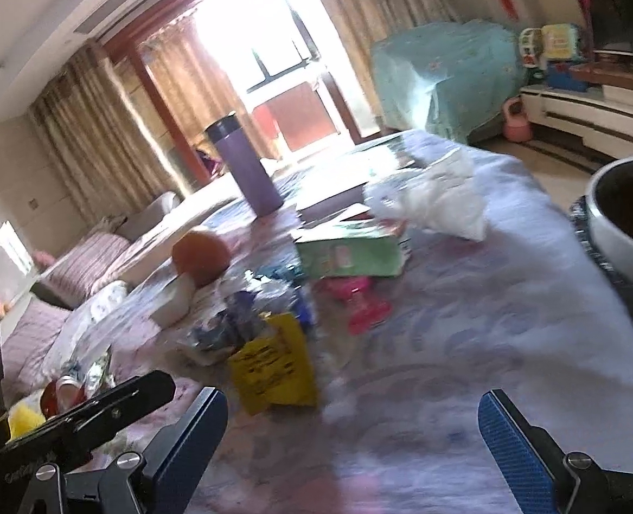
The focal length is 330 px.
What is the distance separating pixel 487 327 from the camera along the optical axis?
18.3 cm

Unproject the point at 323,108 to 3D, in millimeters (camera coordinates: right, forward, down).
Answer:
(50, 3528, -1687)

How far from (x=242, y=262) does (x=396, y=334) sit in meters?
0.312

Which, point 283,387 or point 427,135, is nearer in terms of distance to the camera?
point 283,387

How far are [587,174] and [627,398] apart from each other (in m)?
1.429

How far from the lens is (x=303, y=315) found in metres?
0.263

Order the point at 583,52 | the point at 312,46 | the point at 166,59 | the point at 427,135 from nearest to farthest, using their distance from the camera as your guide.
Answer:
the point at 427,135
the point at 583,52
the point at 312,46
the point at 166,59

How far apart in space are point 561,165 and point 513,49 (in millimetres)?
745

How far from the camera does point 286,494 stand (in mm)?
161

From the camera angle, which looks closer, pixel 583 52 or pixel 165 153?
pixel 583 52

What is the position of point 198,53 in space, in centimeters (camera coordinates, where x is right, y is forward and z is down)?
(-133.4, 304.7, -227.0)

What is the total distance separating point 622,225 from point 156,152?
2.865 metres

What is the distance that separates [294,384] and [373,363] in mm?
54

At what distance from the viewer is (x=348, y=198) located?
414mm

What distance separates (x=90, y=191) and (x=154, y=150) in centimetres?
69.4

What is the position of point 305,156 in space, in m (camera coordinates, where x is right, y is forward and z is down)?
(-0.133, 3.609, -1.118)

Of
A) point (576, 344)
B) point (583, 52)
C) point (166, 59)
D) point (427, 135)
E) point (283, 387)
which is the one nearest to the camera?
point (576, 344)

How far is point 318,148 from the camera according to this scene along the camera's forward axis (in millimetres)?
3596

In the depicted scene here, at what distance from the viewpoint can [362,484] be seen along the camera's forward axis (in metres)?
0.146

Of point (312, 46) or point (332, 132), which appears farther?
point (332, 132)

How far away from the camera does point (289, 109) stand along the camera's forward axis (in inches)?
140.42

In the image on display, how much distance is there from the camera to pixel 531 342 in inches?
6.22

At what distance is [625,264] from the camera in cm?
14.5
